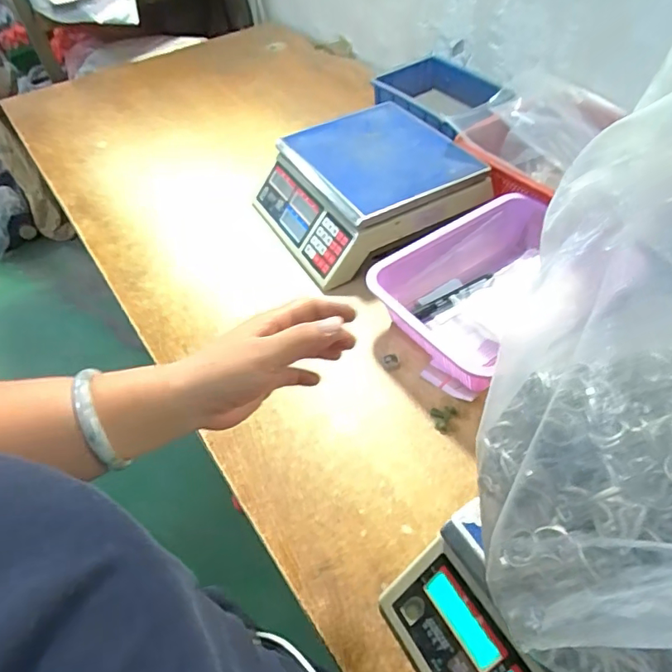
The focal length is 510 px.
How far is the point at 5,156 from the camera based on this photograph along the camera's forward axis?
1871 millimetres

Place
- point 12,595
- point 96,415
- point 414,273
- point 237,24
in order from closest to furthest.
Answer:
point 12,595
point 96,415
point 414,273
point 237,24

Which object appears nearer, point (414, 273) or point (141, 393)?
point (141, 393)

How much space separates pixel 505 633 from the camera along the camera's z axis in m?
0.384

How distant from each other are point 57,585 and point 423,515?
17.10 inches

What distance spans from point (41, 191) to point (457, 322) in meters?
1.845

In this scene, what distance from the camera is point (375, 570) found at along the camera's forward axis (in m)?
0.481

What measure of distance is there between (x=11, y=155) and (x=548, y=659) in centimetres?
217.7

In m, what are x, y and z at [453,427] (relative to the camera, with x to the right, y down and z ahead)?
(0.134, 0.105, 0.579)

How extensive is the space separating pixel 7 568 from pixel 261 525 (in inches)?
16.31

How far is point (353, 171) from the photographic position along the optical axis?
766mm

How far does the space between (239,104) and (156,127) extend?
0.635ft

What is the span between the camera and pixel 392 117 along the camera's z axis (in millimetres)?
880

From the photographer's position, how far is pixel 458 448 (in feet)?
1.845

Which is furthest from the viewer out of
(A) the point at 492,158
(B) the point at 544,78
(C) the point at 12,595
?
(B) the point at 544,78

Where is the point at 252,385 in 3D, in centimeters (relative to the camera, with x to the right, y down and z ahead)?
(-5.2, 3.1, 31.8)

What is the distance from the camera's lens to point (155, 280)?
0.777m

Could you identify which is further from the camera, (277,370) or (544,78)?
(544,78)

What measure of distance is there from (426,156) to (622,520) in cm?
63.6

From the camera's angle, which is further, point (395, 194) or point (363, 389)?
point (395, 194)

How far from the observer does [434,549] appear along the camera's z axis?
430 mm

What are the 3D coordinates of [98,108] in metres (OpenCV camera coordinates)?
(-0.532, -0.510, 1.137)

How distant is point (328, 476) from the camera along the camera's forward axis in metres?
0.547
